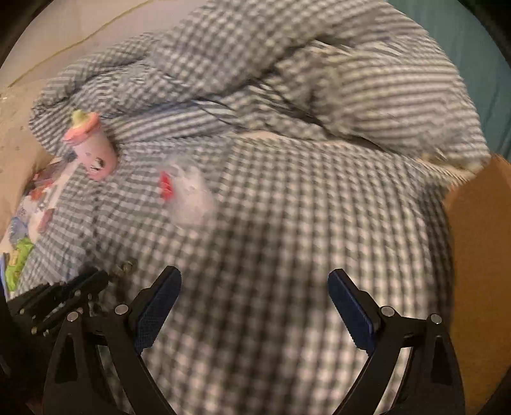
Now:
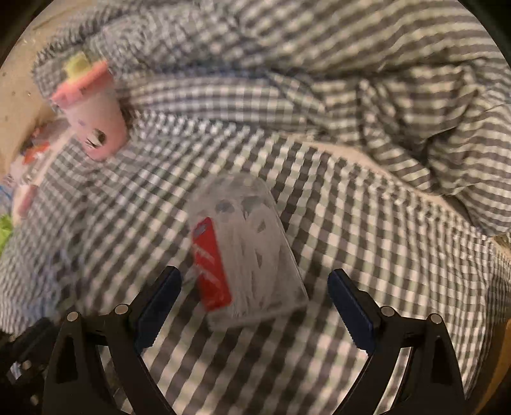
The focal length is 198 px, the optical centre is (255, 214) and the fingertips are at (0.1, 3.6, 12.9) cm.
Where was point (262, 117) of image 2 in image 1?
[198, 129]
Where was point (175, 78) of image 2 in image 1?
[142, 117]
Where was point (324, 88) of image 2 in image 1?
[228, 100]
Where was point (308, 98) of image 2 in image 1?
[221, 109]
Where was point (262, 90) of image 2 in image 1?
[194, 113]
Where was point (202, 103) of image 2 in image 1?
[162, 130]
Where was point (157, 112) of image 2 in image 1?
[134, 142]
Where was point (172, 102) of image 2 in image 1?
[144, 133]
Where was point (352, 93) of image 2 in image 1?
[247, 96]
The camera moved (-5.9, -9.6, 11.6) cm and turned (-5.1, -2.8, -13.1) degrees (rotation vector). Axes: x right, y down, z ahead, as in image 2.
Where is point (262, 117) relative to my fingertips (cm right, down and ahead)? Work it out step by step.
In image 1: (198, 129)
Lens distortion: too large to triangulate
Depth ≈ 21.9 cm
Right of the camera ≈ 0.8 cm
Down from the camera ≈ -11.7 cm
Offset = (right, down, depth) − fingertips = (0.8, -11.7, 21.9) − (0.1, 3.6, 12.9) = (0.7, -15.3, 9.0) cm
Would the fingertips close on that exact spot? no
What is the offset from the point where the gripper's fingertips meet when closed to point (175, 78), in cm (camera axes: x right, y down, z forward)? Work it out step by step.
In image 1: (142, 117)
Lens distortion: too large to triangulate
Depth ≈ 20.7 cm
Right of the camera ≈ -11.0 cm
Down from the camera ≈ -18.7 cm
Offset = (right, down, depth) − fingertips = (-11.0, -18.7, 20.7) − (0.1, 3.6, 12.9) = (-11.1, -22.3, 7.8) cm
Would the fingertips close on that exact spot? no
